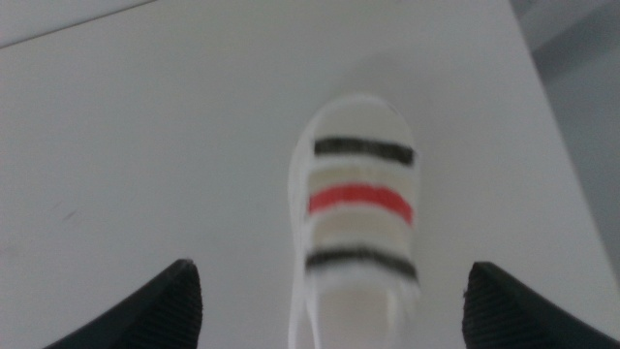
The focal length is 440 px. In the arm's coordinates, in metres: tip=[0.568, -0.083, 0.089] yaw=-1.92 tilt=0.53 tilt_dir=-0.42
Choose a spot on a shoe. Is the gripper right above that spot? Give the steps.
Shoe: at (358, 218)
Where the gripper would land: (321, 284)
Gap right in the picture ≈ 0.014 m
Gap up in the picture ≈ 0.024 m
Picture right, in the arm's axes = (cos(yaw), sin(yaw)) = (cos(-1.92), sin(-1.92)) = (-0.342, -0.940)
Picture up, in the arm's axes = (-sin(yaw), cos(yaw)) = (0.940, -0.342)
Move = gap right * picture right + gap up * picture up = 0.014 * (-0.342, -0.940) + 0.024 * (0.940, -0.342) = (0.018, -0.021) m
Target = tip + move = (0.568, -0.083) + (0.018, -0.021) = (0.586, -0.104) m
Length of the move = sqrt(0.018^2 + (-0.021)^2) = 0.028 m
Lined up (within 0.02 m)? 0.028 >= 0.02, so no
